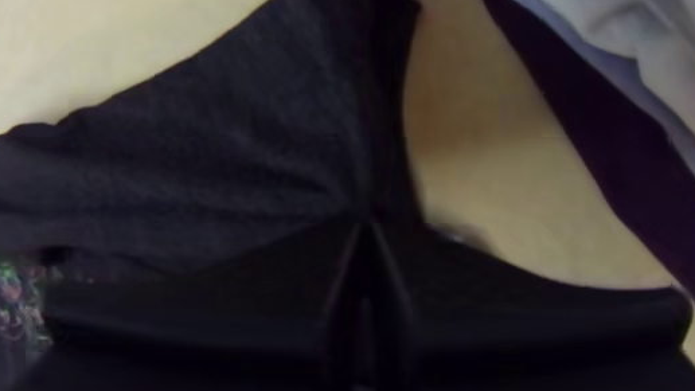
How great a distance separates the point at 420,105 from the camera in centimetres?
16.5

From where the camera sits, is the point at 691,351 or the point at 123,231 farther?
the point at 123,231

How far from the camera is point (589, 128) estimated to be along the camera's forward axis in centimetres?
13.7

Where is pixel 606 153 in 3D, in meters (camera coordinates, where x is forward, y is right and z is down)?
(0.135, 0.085, -0.011)

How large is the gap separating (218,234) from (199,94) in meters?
0.061

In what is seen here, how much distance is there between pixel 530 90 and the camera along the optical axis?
0.496 ft

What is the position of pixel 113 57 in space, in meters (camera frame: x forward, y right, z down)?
(0.215, -0.125, -0.068)

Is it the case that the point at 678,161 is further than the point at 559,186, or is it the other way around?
the point at 559,186

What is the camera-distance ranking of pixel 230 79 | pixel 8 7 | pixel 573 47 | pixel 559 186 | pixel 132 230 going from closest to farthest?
1. pixel 573 47
2. pixel 559 186
3. pixel 230 79
4. pixel 132 230
5. pixel 8 7

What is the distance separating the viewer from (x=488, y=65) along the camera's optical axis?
0.510ft

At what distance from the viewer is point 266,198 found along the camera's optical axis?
0.614ft

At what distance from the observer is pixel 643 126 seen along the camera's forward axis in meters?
0.124

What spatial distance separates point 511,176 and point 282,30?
0.104 meters

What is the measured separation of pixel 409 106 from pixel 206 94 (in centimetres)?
8.7

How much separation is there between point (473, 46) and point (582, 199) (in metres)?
0.068

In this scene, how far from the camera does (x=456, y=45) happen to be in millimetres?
159

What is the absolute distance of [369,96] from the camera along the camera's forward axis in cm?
16.5

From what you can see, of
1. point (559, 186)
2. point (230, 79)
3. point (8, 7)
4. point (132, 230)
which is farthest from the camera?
point (8, 7)

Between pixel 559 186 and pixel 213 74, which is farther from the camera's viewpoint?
pixel 213 74

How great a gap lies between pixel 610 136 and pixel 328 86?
0.103 m

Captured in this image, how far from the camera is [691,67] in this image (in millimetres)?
85

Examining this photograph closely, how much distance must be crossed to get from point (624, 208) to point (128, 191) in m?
0.208

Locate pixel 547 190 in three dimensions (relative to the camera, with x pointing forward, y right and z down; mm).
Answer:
(152, 70, 0)
